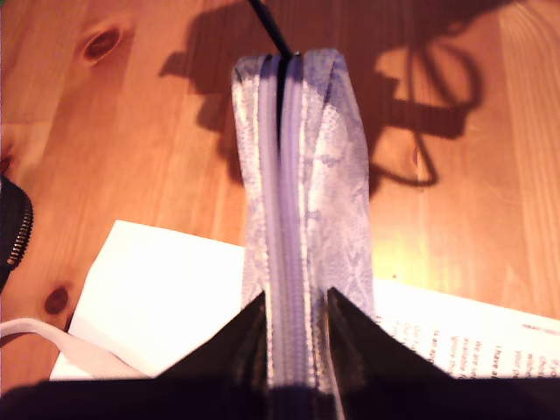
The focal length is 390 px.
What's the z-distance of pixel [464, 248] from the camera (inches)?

Its depth is about 7.5 inches.

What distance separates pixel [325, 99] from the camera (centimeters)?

Roughly 14.0 centimeters from the viewpoint.

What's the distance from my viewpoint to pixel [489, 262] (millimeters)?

Its depth is about 185 millimeters.

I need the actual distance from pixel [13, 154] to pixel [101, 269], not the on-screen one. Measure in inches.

The distance is about 4.4 inches.

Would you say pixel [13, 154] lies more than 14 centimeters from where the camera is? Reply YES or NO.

YES

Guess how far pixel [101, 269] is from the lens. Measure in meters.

Maybe 0.222 meters.

